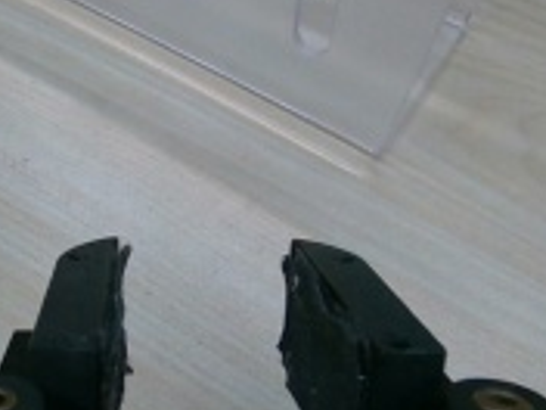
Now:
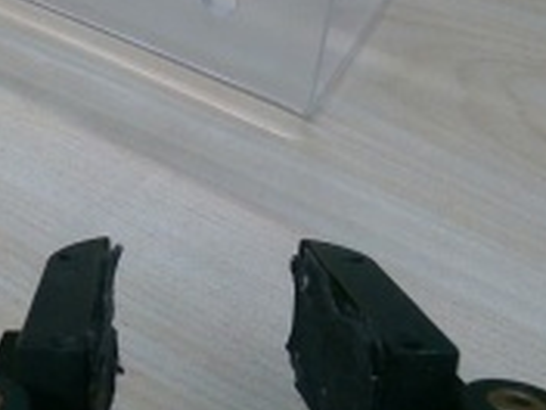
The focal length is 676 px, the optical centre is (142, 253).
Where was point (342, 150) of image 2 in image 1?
[409, 191]
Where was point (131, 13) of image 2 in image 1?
[215, 42]
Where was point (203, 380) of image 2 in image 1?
[273, 403]
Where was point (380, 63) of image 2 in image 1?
[446, 109]
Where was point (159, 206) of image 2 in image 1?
[233, 231]
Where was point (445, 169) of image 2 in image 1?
[506, 217]
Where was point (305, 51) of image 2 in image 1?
[389, 96]
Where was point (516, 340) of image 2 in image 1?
out of view
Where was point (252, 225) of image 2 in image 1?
hidden
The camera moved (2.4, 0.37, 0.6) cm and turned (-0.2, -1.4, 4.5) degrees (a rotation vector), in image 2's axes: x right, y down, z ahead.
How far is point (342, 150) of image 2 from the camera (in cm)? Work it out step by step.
Same point in image 1: (409, 191)
Lens distortion: small
With the camera's turn undone = (409, 191) rotated by (0.2, 1.4, -4.5) degrees = (423, 166)
Disparity in x = 423 − 342 = 81 px
Pixels from centre = 423 − 142 = 281 px
Depth = (focal length × move right − pixels from centre × move ahead) ÷ disparity = (676 × 2.4 − 281 × 0.6) ÷ 81 = (1622.4 − 168.6) ÷ 81 = 1453.8 ÷ 81 = 17.9 cm
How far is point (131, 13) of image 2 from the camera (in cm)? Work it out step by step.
Same point in image 1: (215, 42)
Lens distortion: small
With the camera's turn undone = (215, 42) rotated by (0.2, 1.4, -4.5) degrees = (215, 33)
Disparity in x = 215 − 131 = 84 px
Pixels from centre = 215 − 142 = 73 px
Depth = (focal length × move right − pixels from centre × move ahead) ÷ disparity = (676 × 2.4 − 73 × 0.6) ÷ 84 = (1622.4 − 43.8) ÷ 84 = 1578.6 ÷ 84 = 18.8 cm
